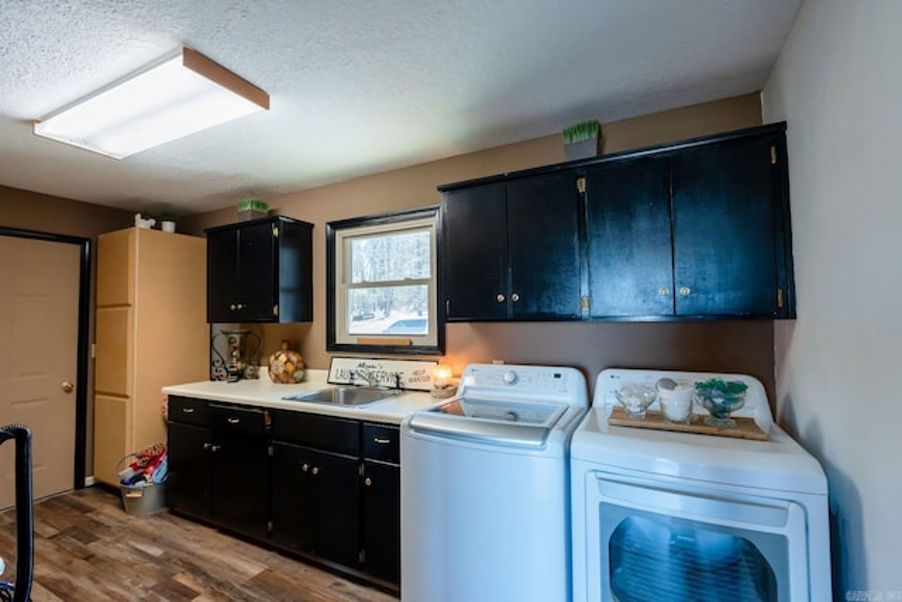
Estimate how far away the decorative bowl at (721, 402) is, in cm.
155.8
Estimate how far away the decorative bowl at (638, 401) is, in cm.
163.8
